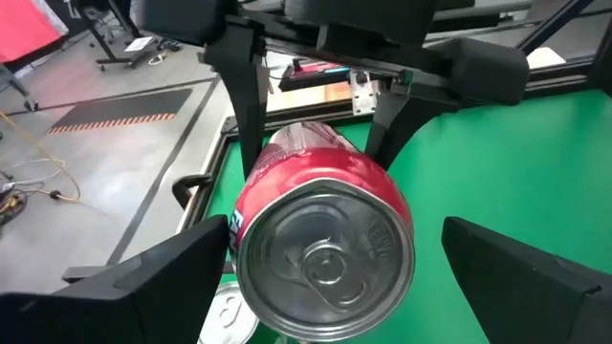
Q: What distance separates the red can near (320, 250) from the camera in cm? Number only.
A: 9.5
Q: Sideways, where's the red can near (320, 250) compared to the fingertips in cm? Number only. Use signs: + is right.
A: -0.6
